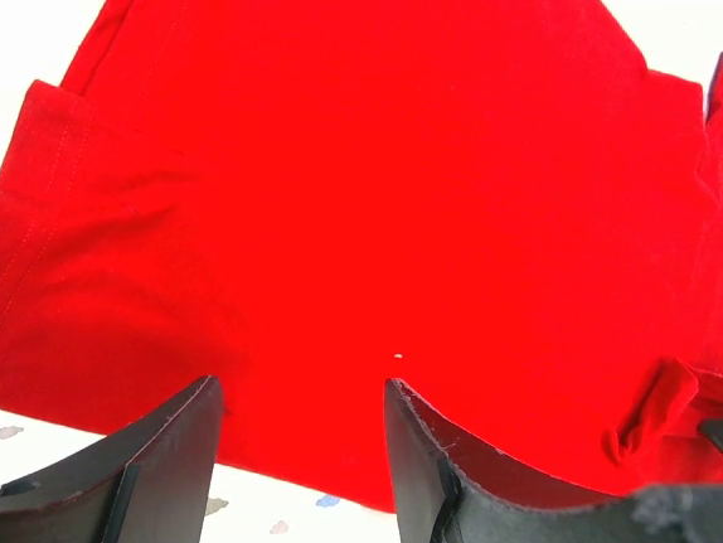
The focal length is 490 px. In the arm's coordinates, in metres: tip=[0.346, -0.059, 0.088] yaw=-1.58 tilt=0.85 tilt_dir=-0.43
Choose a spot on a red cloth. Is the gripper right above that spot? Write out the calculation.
Red cloth: pixel (307, 202)
Going straight down, the gripper lands at: (233, 348)
Error right in the image ≈ 0.036 m
Error up in the image ≈ 0.065 m
Image right, in the arm's axes = (cos(yaw), sin(yaw)) = (cos(-1.58), sin(-1.58)) = (-0.009, -1.000)
Image up, in the arm's axes = (-sin(yaw), cos(yaw)) = (1.000, -0.009)
Move = error right × image right + error up × image up = 0.036 × (-0.009, -1.000) + 0.065 × (1.000, -0.009) = (0.065, -0.037) m
Goal = tip + move = (0.346, -0.059) + (0.065, -0.037) = (0.411, -0.096) m
Length of the move = √(0.065² + (-0.037)²) = 0.075 m
Lined up (within 0.02 m)? 0.075 ≥ 0.02, so no
